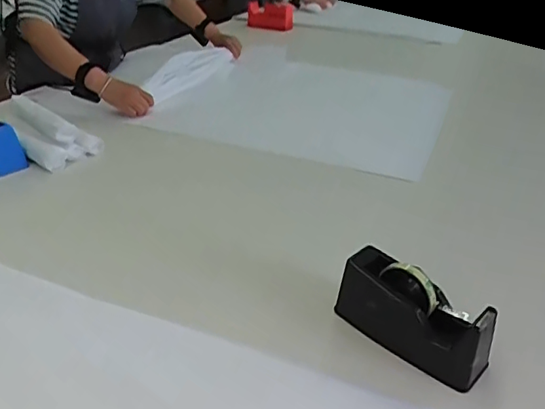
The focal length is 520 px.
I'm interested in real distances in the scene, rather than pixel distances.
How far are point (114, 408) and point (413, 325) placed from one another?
0.373m

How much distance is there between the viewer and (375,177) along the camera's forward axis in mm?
955

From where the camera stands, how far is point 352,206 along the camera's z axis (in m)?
0.991

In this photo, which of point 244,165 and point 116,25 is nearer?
point 244,165

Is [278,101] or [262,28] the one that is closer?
[278,101]

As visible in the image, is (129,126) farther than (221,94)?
No

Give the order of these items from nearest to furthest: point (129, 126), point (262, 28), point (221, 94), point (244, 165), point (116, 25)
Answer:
point (244, 165) → point (129, 126) → point (116, 25) → point (221, 94) → point (262, 28)

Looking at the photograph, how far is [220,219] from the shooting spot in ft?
3.849

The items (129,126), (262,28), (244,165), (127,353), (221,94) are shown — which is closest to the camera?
(127,353)

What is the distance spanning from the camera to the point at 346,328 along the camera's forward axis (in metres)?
0.696

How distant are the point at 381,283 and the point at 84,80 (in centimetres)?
88.5

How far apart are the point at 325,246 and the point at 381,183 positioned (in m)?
0.213

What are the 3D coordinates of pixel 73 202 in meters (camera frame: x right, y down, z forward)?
(-0.323, -0.003, 0.852)

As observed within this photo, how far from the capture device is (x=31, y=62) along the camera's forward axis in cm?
132.4

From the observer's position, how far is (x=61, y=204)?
858mm

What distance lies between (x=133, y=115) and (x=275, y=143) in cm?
55.9

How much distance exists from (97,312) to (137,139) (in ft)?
2.076

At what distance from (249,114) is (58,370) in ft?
3.620

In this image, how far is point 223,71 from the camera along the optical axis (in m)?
1.524

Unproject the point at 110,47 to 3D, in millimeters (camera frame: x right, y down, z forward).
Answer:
(-440, -427, 1424)

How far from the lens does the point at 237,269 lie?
2.330ft

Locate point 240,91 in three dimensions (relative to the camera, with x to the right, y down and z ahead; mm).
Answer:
(-95, -342, 1575)

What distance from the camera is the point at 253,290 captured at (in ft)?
2.344
